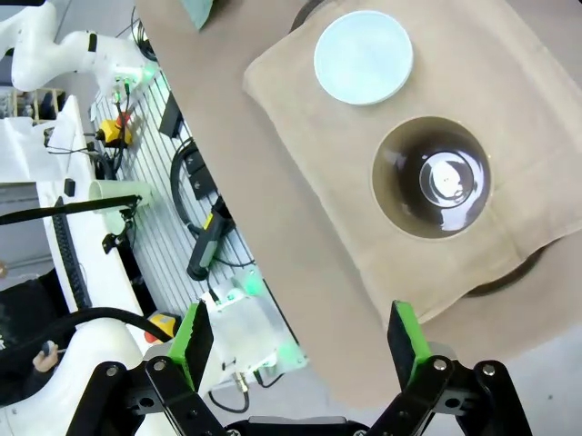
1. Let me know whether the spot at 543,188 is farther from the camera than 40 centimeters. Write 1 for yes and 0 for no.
0
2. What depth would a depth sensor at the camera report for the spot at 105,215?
around 88.4 centimeters
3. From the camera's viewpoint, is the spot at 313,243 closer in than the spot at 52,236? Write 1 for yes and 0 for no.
1
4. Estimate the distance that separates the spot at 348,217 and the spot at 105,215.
around 79.9 centimeters
